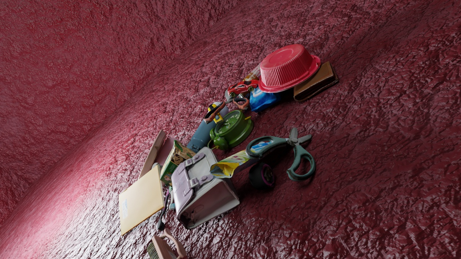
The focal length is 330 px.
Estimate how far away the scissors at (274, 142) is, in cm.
70.7
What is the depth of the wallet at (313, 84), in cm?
89.8
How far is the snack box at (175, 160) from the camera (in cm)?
96.7
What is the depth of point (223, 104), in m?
1.03
